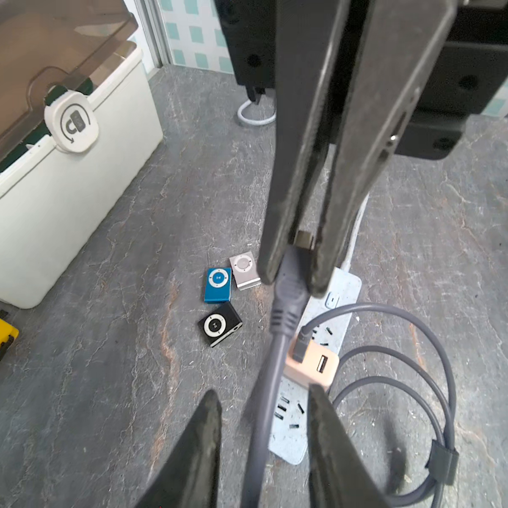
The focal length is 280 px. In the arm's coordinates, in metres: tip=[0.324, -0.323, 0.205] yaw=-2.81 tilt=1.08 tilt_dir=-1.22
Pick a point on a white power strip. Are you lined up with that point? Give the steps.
White power strip: pixel (288, 432)
Going straight down, the gripper lands at: (260, 406)
Error right in the image ≈ 0.014 m
Error up in the image ≈ 0.003 m
Image right, in the arm's axes = (cos(yaw), sin(yaw)) = (cos(-2.81), sin(-2.81)) = (-0.946, -0.326)
Image up, in the arm's axes = (-sin(yaw), cos(yaw)) = (0.326, -0.946)
Move = error right · image right + error up · image up = 0.014 · (-0.946, -0.326) + 0.003 · (0.326, -0.946) = (-0.012, -0.007) m
Goal = tip + move = (0.324, -0.323) + (-0.012, -0.007) = (0.312, -0.330) m
Length of the move = √((-0.012)² + (-0.007)²) = 0.014 m
Lined up (within 0.02 m)? 0.014 < 0.02, so yes
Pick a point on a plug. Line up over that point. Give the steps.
Plug: pixel (313, 371)
Going straight down, the gripper lands at: (260, 406)
Error right in the image ≈ 0.034 m
Error up in the image ≈ 0.037 m
Image right, in the arm's axes = (cos(yaw), sin(yaw)) = (cos(-2.81), sin(-2.81)) = (-0.946, -0.326)
Image up, in the arm's axes = (-sin(yaw), cos(yaw)) = (0.326, -0.946)
Move = error right · image right + error up · image up = 0.034 · (-0.946, -0.326) + 0.037 · (0.326, -0.946) = (-0.020, -0.046) m
Goal = tip + move = (0.324, -0.323) + (-0.020, -0.046) = (0.304, -0.369) m
Length of the move = √((-0.020)² + (-0.046)²) = 0.050 m
Lined up before the move (within 0.02 m)? 0.050 ≥ 0.02, so no
